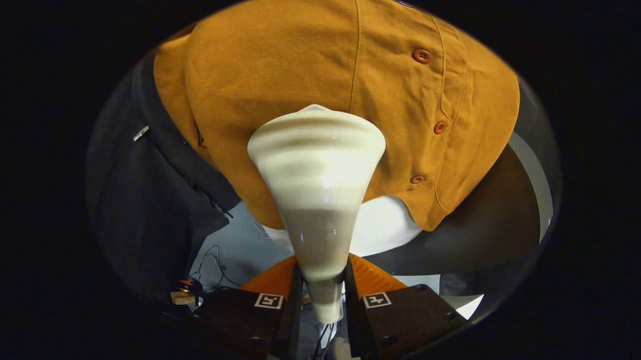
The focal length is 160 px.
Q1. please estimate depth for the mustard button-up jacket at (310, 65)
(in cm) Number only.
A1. 9.1

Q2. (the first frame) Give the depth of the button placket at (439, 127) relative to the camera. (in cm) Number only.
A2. 12.3

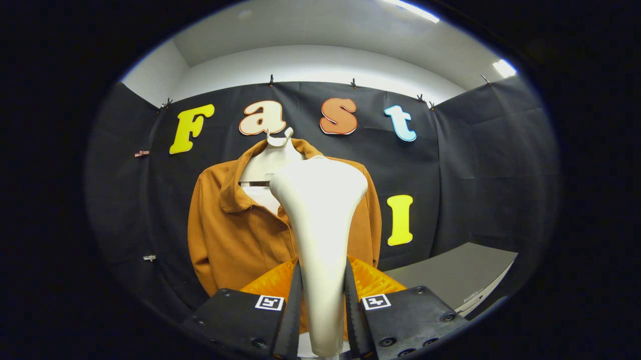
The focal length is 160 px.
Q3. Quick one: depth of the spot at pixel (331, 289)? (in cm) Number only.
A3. 9.8

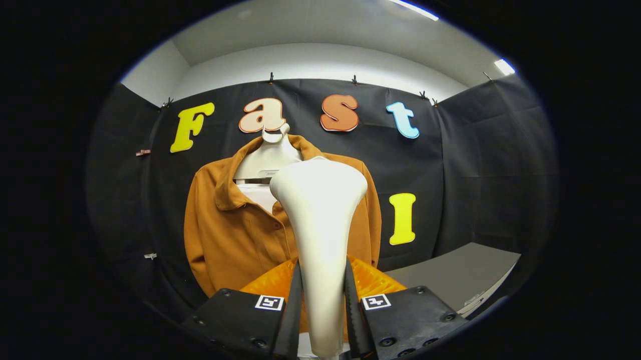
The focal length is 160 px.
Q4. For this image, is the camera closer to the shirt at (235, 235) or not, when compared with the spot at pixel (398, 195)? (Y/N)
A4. Y

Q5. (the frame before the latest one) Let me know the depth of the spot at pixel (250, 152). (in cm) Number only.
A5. 30.5

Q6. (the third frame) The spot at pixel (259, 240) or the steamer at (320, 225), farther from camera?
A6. spot at pixel (259, 240)

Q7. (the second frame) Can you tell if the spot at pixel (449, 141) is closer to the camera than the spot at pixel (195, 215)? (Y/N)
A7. N

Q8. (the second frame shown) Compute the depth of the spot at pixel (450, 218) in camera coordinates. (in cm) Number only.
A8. 83.9

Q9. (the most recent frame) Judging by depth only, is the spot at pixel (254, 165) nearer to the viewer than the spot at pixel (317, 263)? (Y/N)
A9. N

